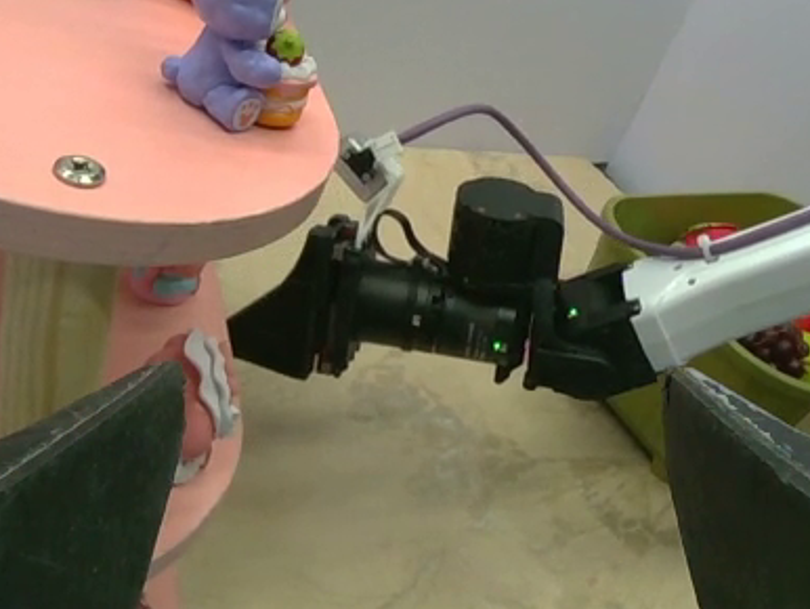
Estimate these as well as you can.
- the purple bunny seen at (225, 72) L-R distance from jaws: Left by 6.9 centimeters
- viewer distance to the purple bunny seen at (225, 72): 26.5 centimeters
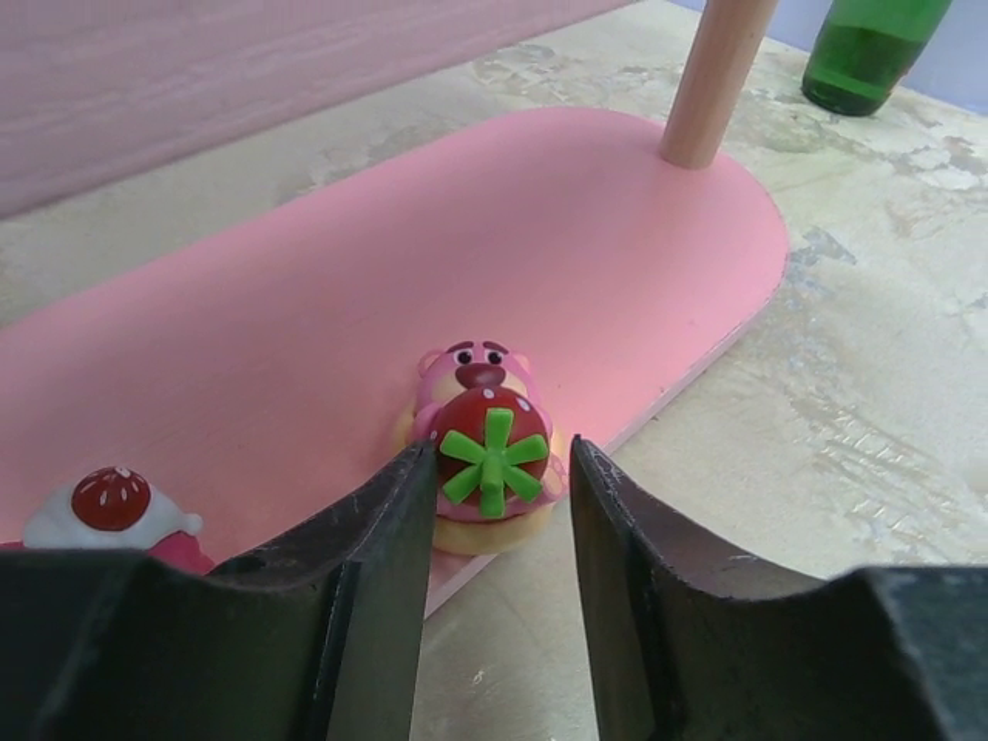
- the pink toy seen at (482, 369) L-R distance from jaws: Left by 0.5 centimeters
- viewer distance to the pink toy seen at (482, 369): 17.2 centimeters
